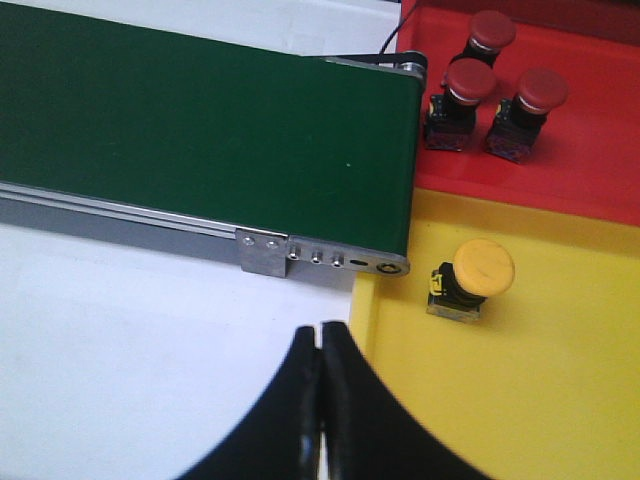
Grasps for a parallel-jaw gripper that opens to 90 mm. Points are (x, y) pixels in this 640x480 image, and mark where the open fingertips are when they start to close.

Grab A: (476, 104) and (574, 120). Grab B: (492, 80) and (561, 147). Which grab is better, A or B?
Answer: B

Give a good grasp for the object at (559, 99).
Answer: [[493, 94], [560, 130]]

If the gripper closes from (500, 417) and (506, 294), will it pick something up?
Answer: No

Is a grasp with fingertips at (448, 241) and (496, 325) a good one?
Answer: Yes

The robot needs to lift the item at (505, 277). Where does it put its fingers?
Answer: [[434, 252], [505, 315]]

